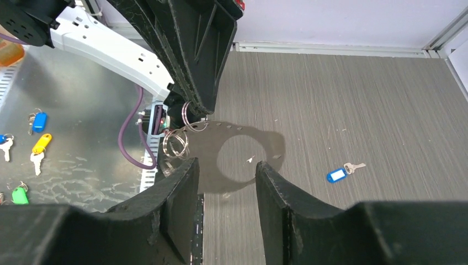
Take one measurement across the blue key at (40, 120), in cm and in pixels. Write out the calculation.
Real size ~ 4.9 cm
Edges: (36, 132), (43, 112)
Apparent size = sqrt((43 - 36)**2 + (132 - 112)**2) = 21 px
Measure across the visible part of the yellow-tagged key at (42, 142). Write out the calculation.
Real size ~ 4.8 cm
Edges: (35, 153), (49, 133)
Apparent size = sqrt((49 - 35)**2 + (153 - 133)**2) = 24 px
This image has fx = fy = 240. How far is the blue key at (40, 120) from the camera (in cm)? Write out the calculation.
Depth = focal length * real size / apparent size = 240 * 4.9 / 21 = 56.0 cm
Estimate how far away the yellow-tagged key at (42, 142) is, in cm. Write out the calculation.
Depth = focal length * real size / apparent size = 240 * 4.8 / 24 = 48.0 cm
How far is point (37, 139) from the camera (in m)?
0.508
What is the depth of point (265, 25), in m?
0.692
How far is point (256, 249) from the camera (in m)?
0.448
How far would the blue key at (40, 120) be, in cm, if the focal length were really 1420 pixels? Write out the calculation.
Depth = focal length * real size / apparent size = 1420 * 4.9 / 21 = 331.3 cm
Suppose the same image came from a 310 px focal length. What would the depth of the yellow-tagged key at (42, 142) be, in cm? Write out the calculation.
Depth = focal length * real size / apparent size = 310 * 4.8 / 24 = 62.0 cm
